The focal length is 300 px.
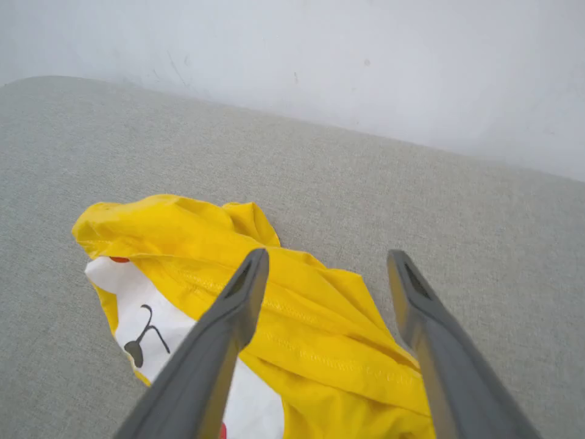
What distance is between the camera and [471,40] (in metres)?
0.380

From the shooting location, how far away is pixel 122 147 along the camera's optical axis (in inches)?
15.40

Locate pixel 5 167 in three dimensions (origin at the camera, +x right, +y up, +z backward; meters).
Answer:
(-0.341, 0.062, -0.383)

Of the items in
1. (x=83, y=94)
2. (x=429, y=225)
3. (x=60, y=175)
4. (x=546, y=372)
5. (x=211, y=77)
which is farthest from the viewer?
(x=211, y=77)

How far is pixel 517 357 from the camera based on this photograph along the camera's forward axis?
0.215m

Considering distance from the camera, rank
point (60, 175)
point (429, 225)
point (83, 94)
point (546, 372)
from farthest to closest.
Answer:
point (83, 94) → point (60, 175) → point (429, 225) → point (546, 372)

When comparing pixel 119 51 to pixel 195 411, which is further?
pixel 119 51

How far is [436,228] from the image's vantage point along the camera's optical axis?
293 millimetres

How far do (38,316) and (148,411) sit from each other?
276 mm

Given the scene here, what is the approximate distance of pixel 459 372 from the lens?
6.0cm

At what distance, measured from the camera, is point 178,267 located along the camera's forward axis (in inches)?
8.38

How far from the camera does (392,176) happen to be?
348 mm

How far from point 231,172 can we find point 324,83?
27.8cm

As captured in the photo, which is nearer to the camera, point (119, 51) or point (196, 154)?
point (196, 154)

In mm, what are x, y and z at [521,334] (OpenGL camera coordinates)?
(189, -96, -226)

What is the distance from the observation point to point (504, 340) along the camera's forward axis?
224 millimetres

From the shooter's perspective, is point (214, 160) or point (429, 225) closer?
point (429, 225)

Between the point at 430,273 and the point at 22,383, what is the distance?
338 millimetres

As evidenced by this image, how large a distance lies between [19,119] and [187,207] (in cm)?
41.5

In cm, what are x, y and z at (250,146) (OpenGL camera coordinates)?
(-5.2, 9.2, -39.0)

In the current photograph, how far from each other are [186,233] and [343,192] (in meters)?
0.175

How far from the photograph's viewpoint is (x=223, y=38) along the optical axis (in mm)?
532

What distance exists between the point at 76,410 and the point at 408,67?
21.38 inches
